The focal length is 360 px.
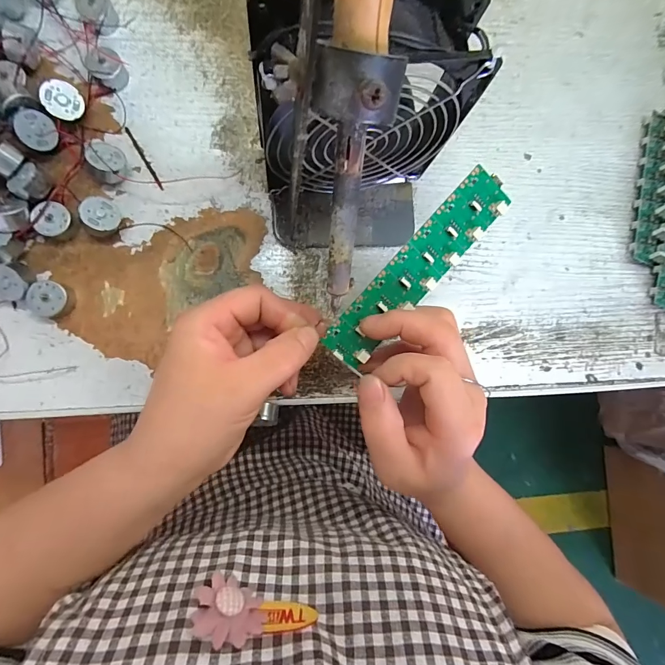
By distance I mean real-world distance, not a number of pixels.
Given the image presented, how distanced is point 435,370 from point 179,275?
192mm

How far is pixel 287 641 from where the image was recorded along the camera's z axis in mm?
182

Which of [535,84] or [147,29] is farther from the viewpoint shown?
[535,84]

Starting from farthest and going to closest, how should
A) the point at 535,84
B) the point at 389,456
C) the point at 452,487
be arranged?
the point at 535,84
the point at 452,487
the point at 389,456

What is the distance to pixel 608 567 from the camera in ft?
3.27

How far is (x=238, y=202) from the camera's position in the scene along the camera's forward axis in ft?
0.89

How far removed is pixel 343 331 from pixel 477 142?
0.705ft

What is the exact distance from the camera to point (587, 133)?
12.47 inches

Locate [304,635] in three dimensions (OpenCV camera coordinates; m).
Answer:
(-0.014, 0.155, 0.185)

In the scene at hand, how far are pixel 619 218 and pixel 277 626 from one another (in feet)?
1.30

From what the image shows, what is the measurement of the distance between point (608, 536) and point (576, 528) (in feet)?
0.37

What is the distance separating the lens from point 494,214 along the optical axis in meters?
0.21

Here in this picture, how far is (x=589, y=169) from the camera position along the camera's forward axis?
0.32 m

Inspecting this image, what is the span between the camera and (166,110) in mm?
270

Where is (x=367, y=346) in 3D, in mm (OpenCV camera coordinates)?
(22, 9, 221)

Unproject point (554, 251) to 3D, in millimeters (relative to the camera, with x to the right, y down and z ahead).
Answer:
(187, -69, 304)

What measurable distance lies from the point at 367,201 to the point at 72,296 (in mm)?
225

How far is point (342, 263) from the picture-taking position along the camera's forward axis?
17.8 cm

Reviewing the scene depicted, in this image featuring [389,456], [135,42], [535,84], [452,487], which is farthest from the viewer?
[535,84]

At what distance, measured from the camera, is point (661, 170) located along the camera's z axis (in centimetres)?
31.2

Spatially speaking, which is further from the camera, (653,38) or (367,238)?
(653,38)

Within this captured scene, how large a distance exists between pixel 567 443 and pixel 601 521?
221 mm

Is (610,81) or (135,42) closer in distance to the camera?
(135,42)
